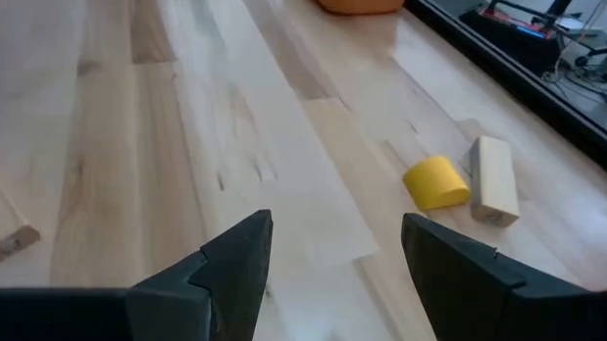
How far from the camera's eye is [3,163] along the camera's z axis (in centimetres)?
20.6

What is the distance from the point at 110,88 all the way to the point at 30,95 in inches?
2.17

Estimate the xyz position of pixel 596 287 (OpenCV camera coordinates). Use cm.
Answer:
(17.9, 7.2, 19.0)

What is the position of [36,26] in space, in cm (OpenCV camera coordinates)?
(-26.0, -14.0, 31.5)

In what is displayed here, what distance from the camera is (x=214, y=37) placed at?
0.337 m

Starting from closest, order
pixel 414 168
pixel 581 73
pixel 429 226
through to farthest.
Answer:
pixel 429 226 < pixel 414 168 < pixel 581 73

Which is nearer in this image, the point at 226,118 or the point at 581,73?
the point at 226,118

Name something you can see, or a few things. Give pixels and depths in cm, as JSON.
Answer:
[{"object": "yellow block", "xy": [437, 181], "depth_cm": 21.2}, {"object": "tan block", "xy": [491, 178], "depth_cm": 22.1}]

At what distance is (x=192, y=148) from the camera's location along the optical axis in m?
0.231

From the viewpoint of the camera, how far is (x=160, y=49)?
0.311m

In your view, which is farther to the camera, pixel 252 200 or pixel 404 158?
pixel 404 158

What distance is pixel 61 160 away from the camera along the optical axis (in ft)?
0.696

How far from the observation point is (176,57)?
305mm

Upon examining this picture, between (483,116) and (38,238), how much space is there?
0.349m

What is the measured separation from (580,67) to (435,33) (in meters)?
2.693

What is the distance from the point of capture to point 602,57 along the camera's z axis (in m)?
2.291

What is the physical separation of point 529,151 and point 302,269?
0.747ft

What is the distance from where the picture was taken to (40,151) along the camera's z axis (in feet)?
0.706
